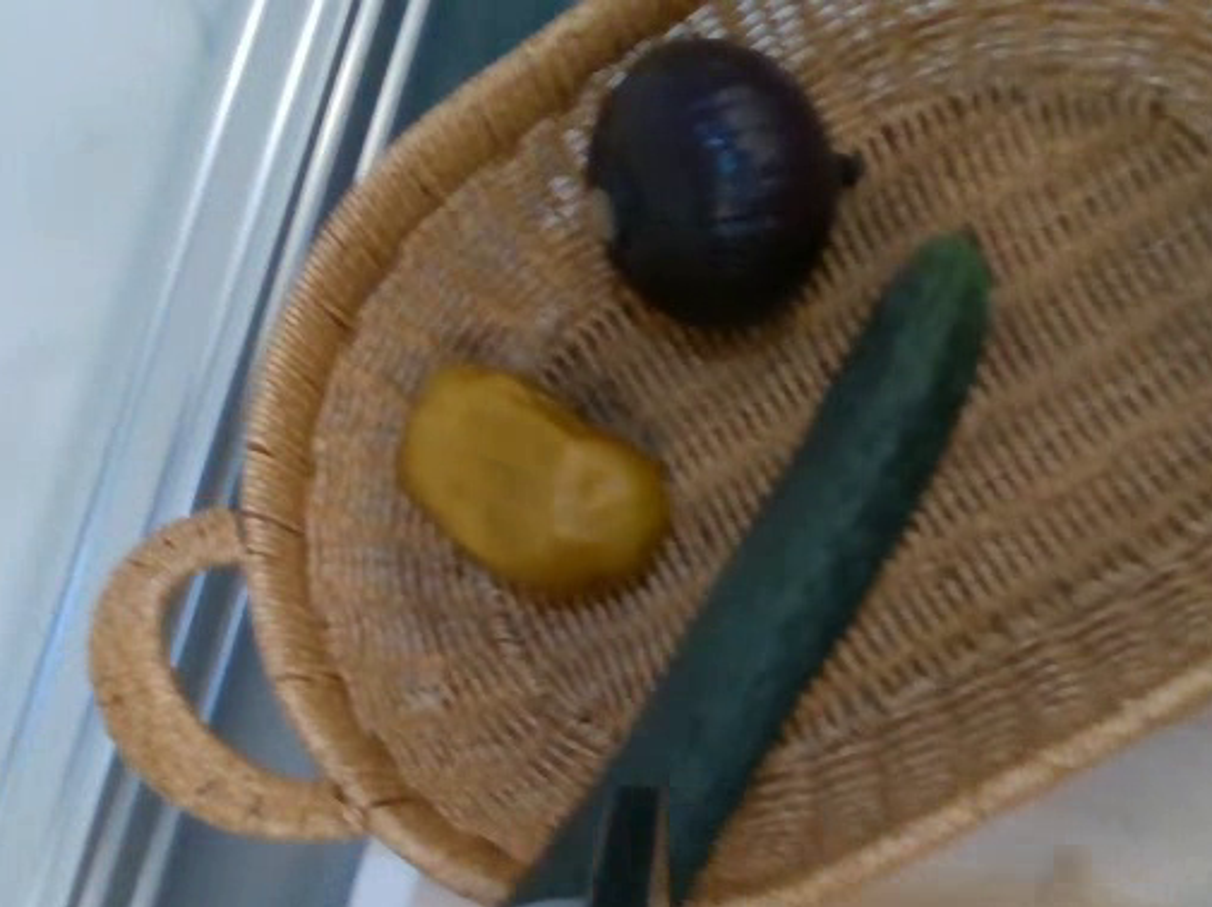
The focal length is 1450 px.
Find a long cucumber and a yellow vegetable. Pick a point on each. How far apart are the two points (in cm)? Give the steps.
Long cucumber: at (817, 553), depth ≈ 38.3 cm
Yellow vegetable: at (534, 483), depth ≈ 43.0 cm
Difference across the image ≈ 8.3 cm
Depth difference = 43.0 - 38.3 = 4.7 cm
Straight-line distance = √(difference across the image² + depth difference²) = √(8.3² + 4.7²) = 9.5 cm
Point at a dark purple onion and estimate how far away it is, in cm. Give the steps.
Location: (716, 173)
Edge pixels: (606, 98), (814, 264)
Apparent span = √((814 - 606)² + (264 - 98)²) = 266 px
Physical span ≈ 7.7 cm
Depth = focal length · physical span / apparent span = 1450 · 7.7 / 266 = 42.0 cm
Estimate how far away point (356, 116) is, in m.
0.61
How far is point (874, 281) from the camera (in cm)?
46.0
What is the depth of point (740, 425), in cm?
46.7
